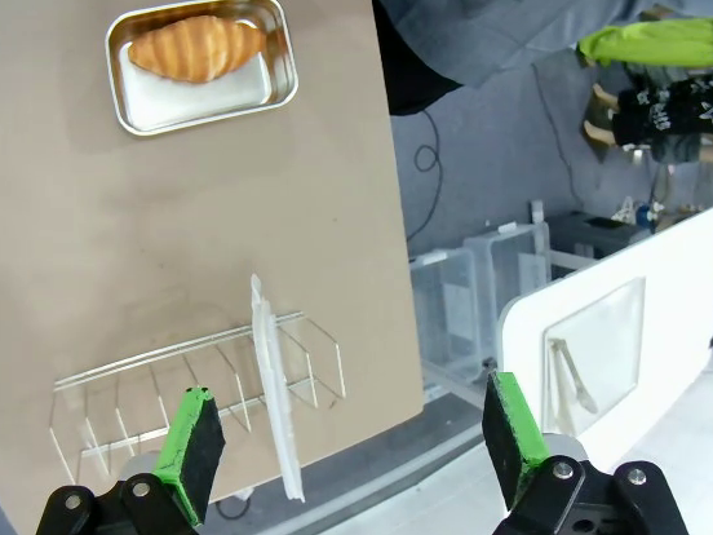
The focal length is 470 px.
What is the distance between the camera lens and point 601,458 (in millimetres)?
1025

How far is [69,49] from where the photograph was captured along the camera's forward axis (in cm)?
39.5

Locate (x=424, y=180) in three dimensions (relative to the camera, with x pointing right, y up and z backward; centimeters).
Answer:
(24.2, 31.5, -165.3)

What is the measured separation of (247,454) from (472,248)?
4.503ft

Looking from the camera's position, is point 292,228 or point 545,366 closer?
point 292,228

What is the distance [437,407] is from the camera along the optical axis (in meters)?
1.942

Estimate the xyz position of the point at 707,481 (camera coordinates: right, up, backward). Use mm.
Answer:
(1426, -855, -1374)

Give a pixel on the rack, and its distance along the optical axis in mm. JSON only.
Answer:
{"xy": [118, 401], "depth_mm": 458}

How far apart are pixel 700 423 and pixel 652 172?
1.469 metres

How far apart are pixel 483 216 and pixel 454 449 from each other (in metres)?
1.087

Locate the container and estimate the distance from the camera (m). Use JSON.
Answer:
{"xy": [195, 97], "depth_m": 0.459}

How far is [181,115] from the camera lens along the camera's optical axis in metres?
0.456

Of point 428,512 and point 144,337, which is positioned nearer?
point 144,337

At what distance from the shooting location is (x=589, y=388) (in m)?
0.907

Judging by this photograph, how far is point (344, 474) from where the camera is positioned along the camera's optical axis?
1.793m

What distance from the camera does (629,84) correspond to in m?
2.150

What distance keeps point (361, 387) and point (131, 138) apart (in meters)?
0.405

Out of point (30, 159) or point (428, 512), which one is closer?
point (30, 159)

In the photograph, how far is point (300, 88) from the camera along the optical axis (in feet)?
1.669
